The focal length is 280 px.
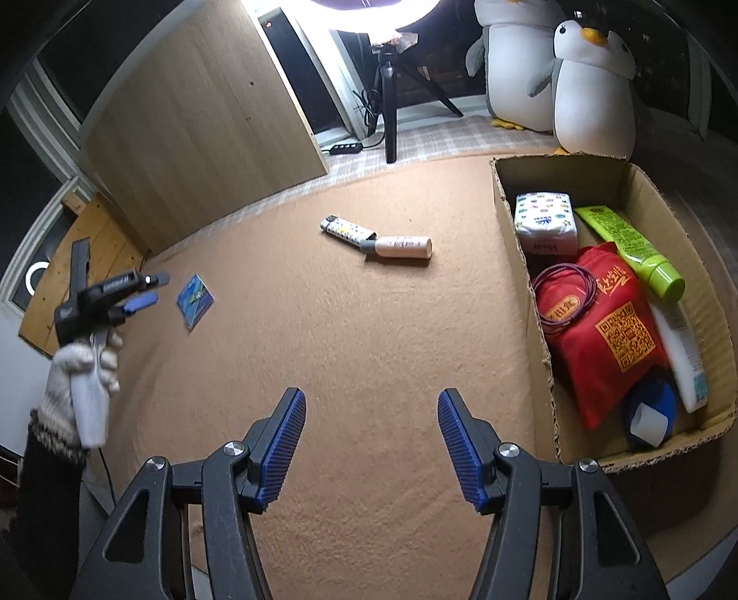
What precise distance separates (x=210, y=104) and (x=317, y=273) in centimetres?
37.9

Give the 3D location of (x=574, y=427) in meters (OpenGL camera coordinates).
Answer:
(0.143, -0.075, -0.152)

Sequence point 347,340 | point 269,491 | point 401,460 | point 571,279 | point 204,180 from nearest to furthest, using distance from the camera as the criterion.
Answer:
point 269,491, point 571,279, point 401,460, point 347,340, point 204,180

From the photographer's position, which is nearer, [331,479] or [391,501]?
[391,501]

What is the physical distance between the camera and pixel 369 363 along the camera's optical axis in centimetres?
23.8

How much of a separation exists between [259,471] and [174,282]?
1.783ft

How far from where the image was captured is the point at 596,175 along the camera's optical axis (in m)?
0.193

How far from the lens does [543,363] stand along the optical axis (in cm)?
12.7

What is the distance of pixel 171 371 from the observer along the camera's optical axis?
0.339m

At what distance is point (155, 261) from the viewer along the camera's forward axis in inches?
22.96

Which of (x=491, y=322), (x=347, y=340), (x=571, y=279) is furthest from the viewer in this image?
(x=347, y=340)

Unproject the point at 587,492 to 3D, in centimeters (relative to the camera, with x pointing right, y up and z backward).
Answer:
(5.8, -4.6, -4.9)

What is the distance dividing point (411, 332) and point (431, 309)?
0.027 metres

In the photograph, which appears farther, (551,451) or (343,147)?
(343,147)

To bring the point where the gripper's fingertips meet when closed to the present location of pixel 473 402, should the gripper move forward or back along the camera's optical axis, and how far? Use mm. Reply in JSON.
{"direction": "forward", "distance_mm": 63}

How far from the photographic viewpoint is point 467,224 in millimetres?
273

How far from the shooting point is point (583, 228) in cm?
21.2

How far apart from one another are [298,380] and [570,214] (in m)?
0.280

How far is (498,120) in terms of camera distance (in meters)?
0.354

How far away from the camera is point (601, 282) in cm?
14.6

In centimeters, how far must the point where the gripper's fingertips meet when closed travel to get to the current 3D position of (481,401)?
10.3

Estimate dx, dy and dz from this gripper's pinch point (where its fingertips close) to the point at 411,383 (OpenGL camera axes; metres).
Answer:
(0.031, -0.013, -0.088)

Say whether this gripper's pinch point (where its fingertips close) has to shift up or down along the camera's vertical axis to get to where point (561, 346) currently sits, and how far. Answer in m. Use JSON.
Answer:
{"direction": "up", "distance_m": 0.020}

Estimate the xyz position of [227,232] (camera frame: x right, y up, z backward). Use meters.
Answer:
(-0.265, 0.162, -0.461)

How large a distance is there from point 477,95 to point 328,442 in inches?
23.82

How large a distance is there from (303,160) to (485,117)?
333 millimetres
